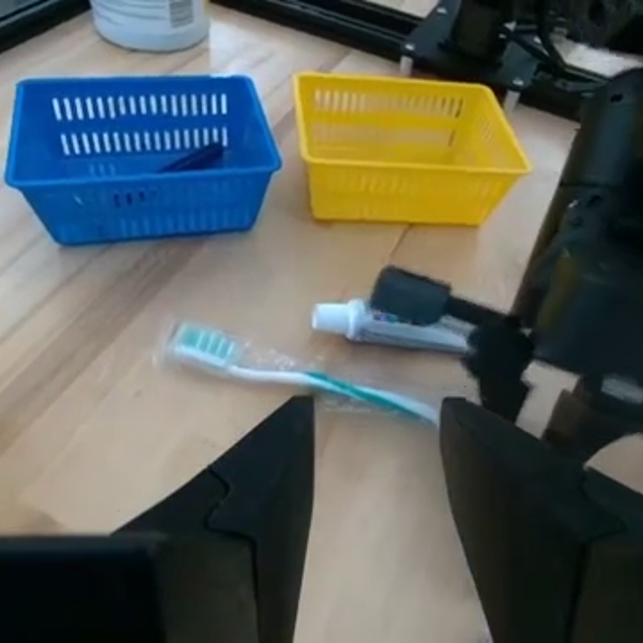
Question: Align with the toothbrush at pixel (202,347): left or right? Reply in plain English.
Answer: To bring the tool in line with the toothbrush at pixel (202,347), nudge it left.

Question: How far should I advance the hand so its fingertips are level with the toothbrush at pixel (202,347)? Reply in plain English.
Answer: To be level with the toothbrush at pixel (202,347), the gripper must still advance 19.0 cm.

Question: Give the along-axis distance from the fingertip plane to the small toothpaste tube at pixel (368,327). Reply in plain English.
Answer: The axial distance from the jaws to the small toothpaste tube at pixel (368,327) is 21.0 cm.

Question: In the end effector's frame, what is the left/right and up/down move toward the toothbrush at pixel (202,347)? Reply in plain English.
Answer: The sideways and vertical offset from the gripper's axis to the toothbrush at pixel (202,347) is 7.8 cm left and 6.0 cm down.

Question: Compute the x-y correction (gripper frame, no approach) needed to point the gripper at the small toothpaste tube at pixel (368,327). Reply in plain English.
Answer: Aligning the claw with the small toothpaste tube at pixel (368,327) in the gripper's own frame takes 1.2 cm right and 5.7 cm down.

